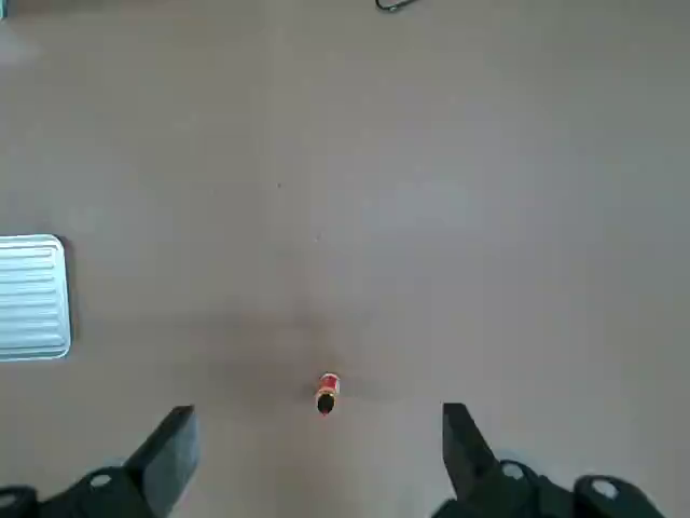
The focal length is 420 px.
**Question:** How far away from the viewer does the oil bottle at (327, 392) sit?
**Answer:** Around 0.59 m.

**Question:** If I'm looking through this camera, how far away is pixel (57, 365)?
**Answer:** Estimated at 0.67 m.

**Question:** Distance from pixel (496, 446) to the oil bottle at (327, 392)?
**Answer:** Roughly 0.30 m.

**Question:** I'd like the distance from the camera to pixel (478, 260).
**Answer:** Close to 0.65 m.

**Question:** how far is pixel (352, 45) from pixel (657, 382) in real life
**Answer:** approx 0.71 m

